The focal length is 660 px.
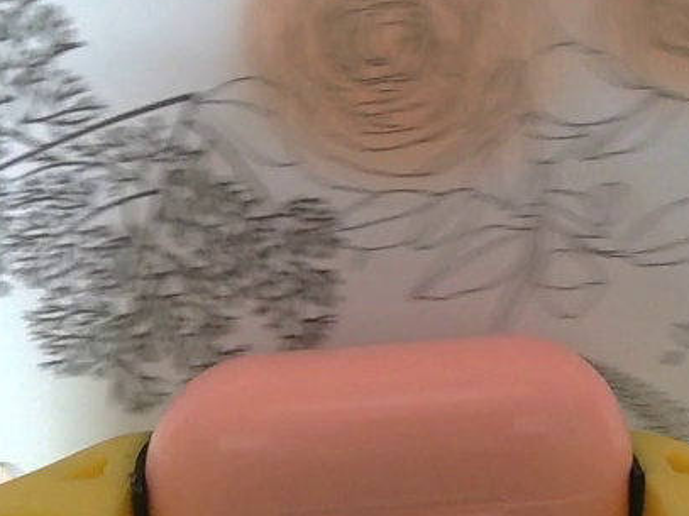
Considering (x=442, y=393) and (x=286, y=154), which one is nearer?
(x=442, y=393)

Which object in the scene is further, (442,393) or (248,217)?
(248,217)

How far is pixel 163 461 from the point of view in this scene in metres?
0.077

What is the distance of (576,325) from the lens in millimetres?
93

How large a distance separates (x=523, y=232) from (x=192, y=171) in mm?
48

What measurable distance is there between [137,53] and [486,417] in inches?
2.64

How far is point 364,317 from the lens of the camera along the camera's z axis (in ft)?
0.315

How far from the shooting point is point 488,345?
78mm

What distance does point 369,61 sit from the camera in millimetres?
89

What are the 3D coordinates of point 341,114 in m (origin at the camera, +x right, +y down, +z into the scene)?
(0.000, -0.020, 0.091)

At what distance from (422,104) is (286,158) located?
2.0 centimetres

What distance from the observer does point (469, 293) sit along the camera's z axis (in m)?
0.094

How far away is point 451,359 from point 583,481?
19 mm

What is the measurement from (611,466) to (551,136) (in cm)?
4.3

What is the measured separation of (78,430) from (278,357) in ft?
0.139

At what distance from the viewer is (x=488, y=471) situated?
0.233ft

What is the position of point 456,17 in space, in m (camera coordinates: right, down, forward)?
(0.015, -0.032, 0.087)

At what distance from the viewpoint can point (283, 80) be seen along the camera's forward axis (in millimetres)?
91

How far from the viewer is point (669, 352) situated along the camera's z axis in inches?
3.63

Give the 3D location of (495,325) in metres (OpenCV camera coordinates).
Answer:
(0.022, 0.010, 0.094)
